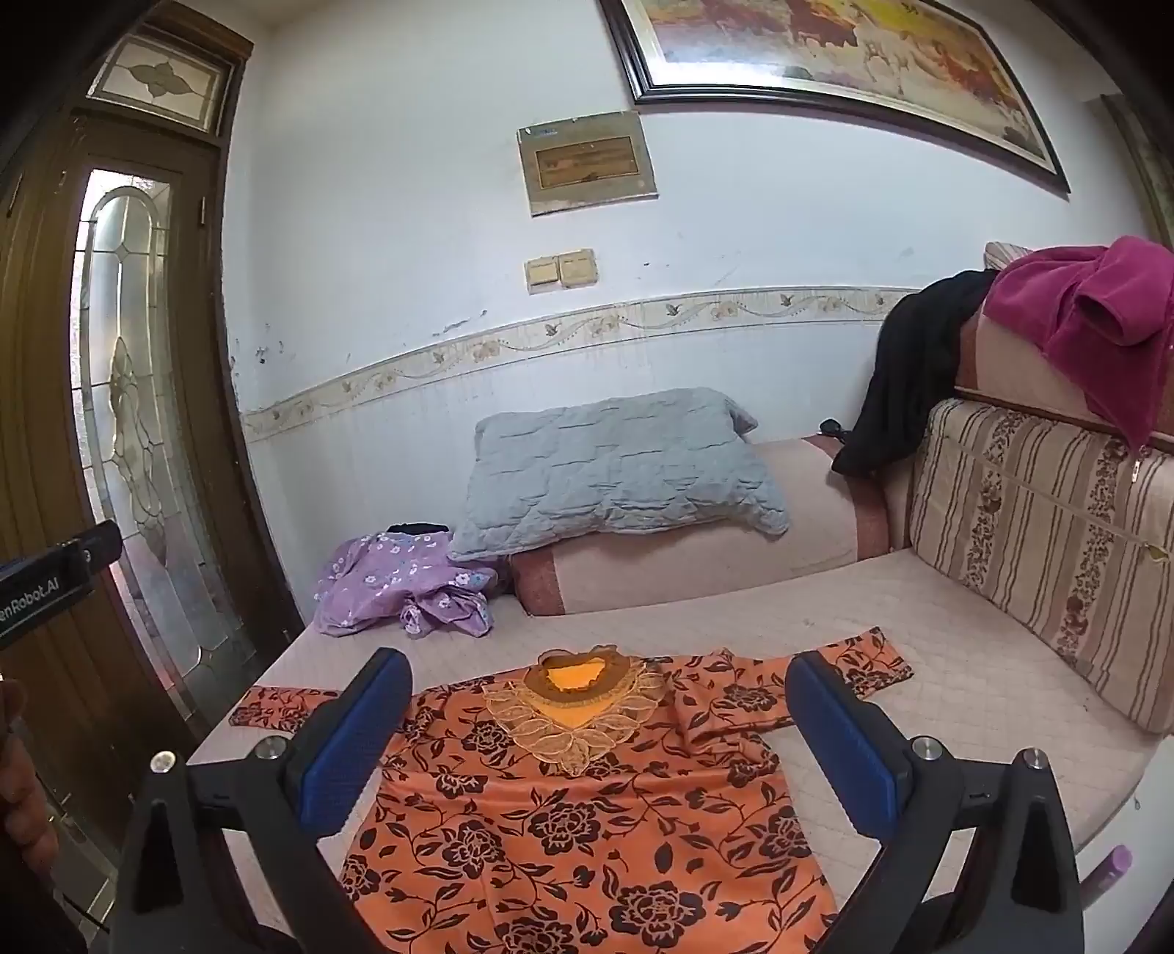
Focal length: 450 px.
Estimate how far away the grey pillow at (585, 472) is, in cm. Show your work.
Real span ~ 56.2 cm
Edges: (469, 482), (760, 459)
Apparent span = sqrt((760 - 469)**2 + (482 - 459)**2) = 292 px
Distance = focal length * real span / apparent span = 450 * 56.2 / 292 = 86.6 cm
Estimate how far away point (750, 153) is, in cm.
88.7
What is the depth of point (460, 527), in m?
0.806
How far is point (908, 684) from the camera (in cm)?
45.0
